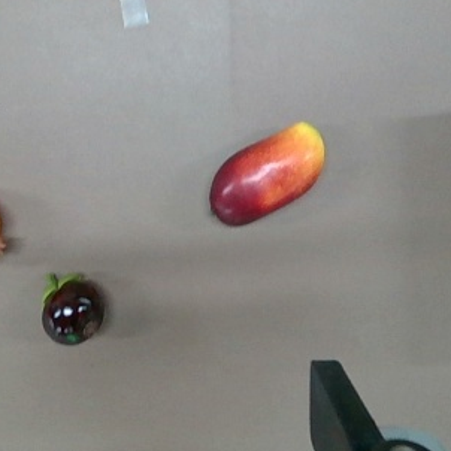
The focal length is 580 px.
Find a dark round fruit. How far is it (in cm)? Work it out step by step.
Position in the image: (73, 311)
Opposite edges: (73, 280), (73, 344)
Size in the image = 344 - 280 = 64 px
Physical size ~ 5.9 cm
Distance from the camera = focal length * physical size / size in the image = 580 * 5.9 / 64 = 53.5 cm
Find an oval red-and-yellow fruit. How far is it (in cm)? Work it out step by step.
Position in the image: (272, 172)
Opposite edges: (210, 204), (323, 147)
Size in the image = sqrt((323 - 210)**2 + (204 - 147)**2) = 127 px
Physical size ~ 11.4 cm
Distance from the camera = focal length * physical size / size in the image = 580 * 11.4 / 127 = 52.1 cm
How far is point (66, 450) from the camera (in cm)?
60.2
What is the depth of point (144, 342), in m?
0.59
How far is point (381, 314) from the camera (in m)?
0.58
